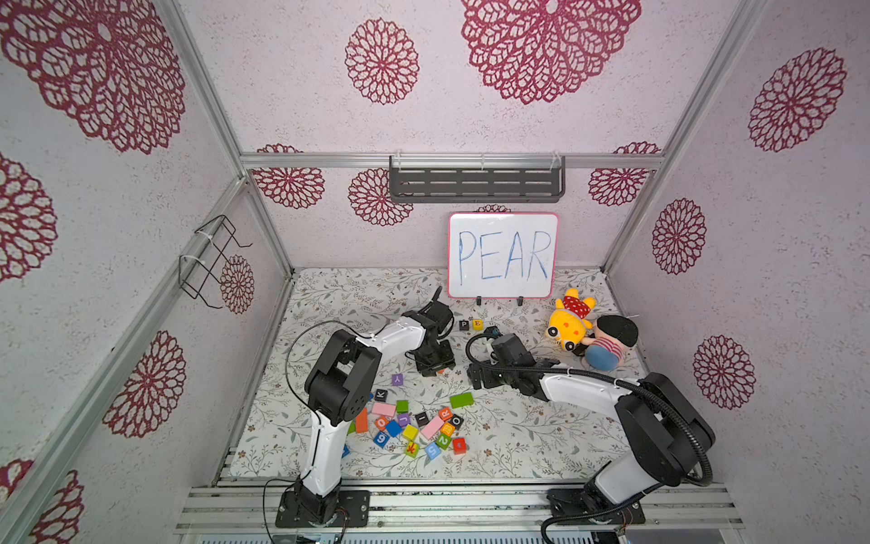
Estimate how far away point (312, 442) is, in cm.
59.5
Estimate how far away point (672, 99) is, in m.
0.846
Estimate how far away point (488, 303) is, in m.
1.145
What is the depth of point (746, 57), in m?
0.732
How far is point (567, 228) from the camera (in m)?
1.156
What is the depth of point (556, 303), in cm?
107.1
